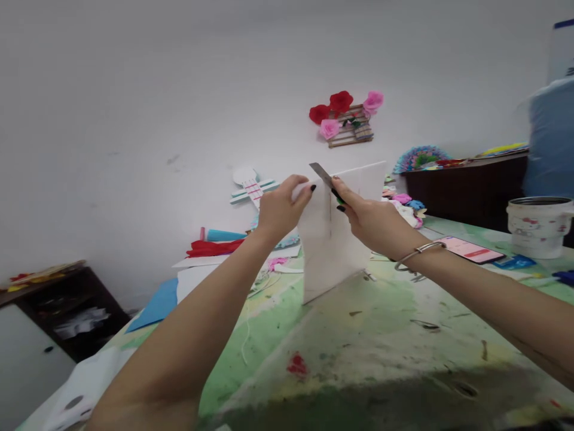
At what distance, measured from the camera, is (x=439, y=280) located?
0.178m

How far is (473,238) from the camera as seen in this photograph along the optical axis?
0.583m

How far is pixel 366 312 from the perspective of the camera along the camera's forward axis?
1.318ft

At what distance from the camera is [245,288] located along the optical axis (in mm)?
220

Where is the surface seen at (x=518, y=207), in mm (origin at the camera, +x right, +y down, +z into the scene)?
(563, -25, 449)

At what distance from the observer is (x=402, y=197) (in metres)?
0.872

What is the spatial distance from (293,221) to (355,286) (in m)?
0.375

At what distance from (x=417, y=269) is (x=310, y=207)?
176 mm

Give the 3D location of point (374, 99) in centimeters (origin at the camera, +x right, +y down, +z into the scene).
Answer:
(39.2, -68.9, 84.6)

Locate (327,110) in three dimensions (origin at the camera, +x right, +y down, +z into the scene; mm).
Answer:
(188, -648, 880)

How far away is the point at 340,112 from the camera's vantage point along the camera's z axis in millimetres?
879

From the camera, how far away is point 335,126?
34.54 inches

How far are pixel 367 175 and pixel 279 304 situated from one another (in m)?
0.464

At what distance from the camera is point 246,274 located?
21.6 cm

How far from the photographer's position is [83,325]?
1173 millimetres

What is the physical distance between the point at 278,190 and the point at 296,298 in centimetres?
42.5
